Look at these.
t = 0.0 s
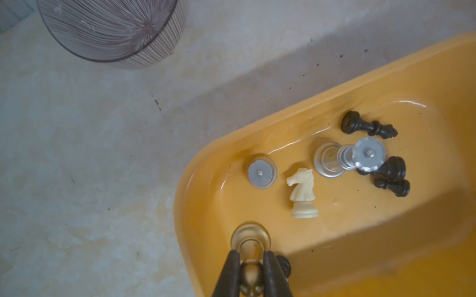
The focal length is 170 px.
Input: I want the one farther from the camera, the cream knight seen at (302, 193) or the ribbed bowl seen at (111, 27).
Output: the ribbed bowl
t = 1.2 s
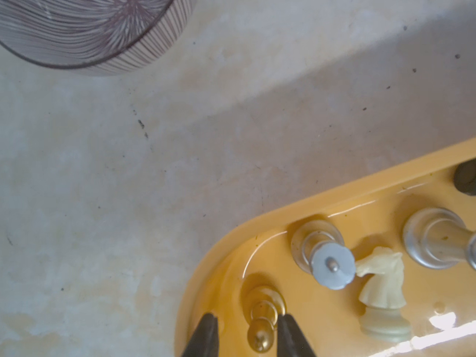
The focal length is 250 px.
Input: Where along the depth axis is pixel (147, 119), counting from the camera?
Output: 16.0 cm
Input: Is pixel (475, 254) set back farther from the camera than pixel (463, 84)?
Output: no
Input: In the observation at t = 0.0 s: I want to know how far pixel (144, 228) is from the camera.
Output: 18.4 cm
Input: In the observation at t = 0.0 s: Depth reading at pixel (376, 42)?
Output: 16.0 cm
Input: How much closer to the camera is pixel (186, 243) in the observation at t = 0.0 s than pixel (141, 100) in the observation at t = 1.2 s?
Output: 4.8 cm
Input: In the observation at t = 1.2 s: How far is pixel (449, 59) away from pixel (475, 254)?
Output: 9.9 cm
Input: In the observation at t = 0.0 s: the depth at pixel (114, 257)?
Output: 18.7 cm
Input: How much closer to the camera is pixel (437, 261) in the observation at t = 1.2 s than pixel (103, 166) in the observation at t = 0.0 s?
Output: 7.0 cm
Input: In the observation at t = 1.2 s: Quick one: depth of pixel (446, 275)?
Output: 13.2 cm
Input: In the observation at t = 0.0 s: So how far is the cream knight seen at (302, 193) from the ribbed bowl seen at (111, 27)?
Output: 22.9 cm
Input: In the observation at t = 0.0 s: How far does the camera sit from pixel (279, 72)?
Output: 17.1 cm
